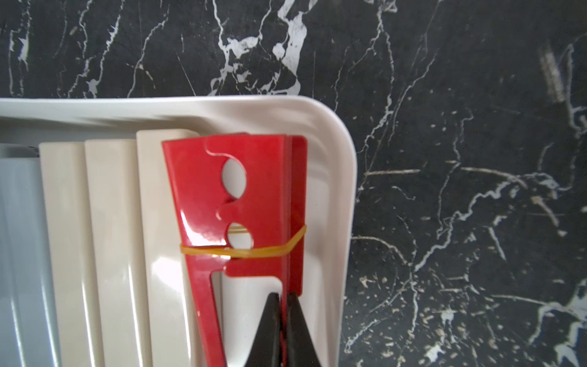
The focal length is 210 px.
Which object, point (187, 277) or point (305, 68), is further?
point (305, 68)

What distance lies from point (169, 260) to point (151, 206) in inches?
1.00

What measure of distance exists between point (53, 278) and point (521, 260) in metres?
0.246

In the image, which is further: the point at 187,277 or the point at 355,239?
the point at 355,239

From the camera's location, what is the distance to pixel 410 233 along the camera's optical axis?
11.5 cm

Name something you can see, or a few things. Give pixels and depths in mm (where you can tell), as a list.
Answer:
- storage box (343, 178)
- red pliers (204, 190): 64 mm

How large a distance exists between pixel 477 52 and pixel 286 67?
0.326ft

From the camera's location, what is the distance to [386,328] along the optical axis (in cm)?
11.9

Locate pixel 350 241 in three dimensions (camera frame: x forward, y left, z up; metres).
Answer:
(0.120, -0.037, -0.031)

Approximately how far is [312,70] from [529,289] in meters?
0.158

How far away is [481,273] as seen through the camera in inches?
4.32

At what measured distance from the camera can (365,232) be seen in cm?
11.8

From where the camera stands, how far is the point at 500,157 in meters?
0.106

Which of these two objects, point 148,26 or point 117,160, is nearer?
point 117,160

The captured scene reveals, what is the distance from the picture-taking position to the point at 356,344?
12.2 cm

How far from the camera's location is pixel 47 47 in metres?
0.147

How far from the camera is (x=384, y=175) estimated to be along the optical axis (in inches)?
4.54

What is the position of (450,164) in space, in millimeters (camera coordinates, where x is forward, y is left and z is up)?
(110, -87, 10)
